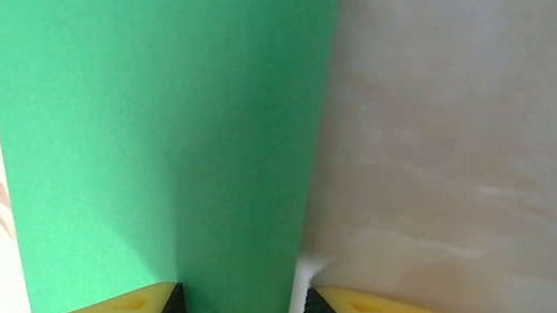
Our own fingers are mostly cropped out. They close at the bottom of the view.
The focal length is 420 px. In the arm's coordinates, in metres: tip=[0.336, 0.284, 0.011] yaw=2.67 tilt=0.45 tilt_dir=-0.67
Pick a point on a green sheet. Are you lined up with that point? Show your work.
Green sheet: at (157, 15)
Spot straight below the gripper: (252, 301)
Error right in the image ≈ -0.020 m
Error up in the image ≈ 0.061 m
Image right, in the arm's axes = (cos(yaw), sin(yaw)) = (cos(2.67), sin(2.67)) = (-0.891, 0.454)
Image up, in the arm's axes = (-sin(yaw), cos(yaw)) = (-0.454, -0.891)
Move = error right · image right + error up · image up = -0.020 · (-0.891, 0.454) + 0.061 · (-0.454, -0.891) = (-0.010, -0.063) m
Goal = tip + move = (0.336, 0.284) + (-0.010, -0.063) = (0.326, 0.221) m
Length of the move = √((-0.010)² + (-0.063)²) = 0.064 m
Lined up (within 0.02 m)? 0.064 ≥ 0.02, so no
